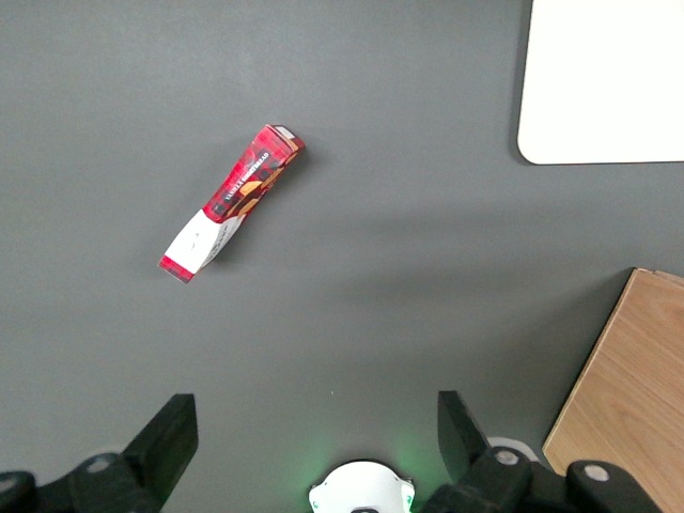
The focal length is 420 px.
Estimate the camera's range to the surface at column 87, row 37. Report lengths in mm. Number only.
476
The surface at column 388, row 166 and the surface at column 118, row 426: which of them is farther from the lens?
surface at column 118, row 426
Camera-to-surface at column 71, row 269 range, in mm? Number only.
568
What distance separates the surface at column 247, row 269 from the camera, in mm? Number only.
575
Estimate the distance from the camera to the surface at column 299, row 359. Report lengths in mm. Number only.
624
The surface at column 266, row 382 is less than 1000 mm from camera, true? True or false?
true
What's the length of the vector from the surface at column 87, row 37 to the surface at column 71, row 269, in mm? Number only.
296
